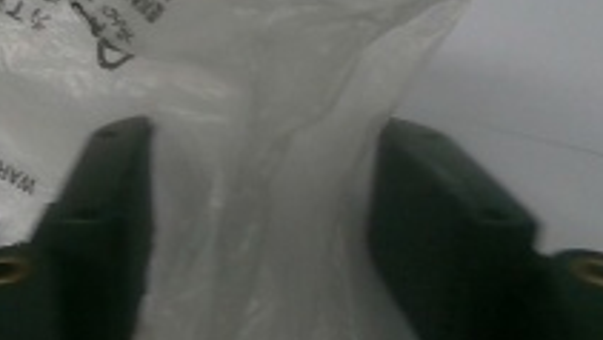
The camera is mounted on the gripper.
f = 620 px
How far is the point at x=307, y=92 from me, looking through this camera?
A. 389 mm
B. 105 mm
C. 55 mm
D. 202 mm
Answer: B
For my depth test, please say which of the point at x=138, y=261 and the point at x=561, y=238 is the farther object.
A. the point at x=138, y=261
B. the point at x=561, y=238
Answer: B
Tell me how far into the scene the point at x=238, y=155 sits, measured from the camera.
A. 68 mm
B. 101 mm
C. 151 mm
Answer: B
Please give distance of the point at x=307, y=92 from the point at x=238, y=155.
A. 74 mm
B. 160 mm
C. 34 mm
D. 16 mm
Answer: D
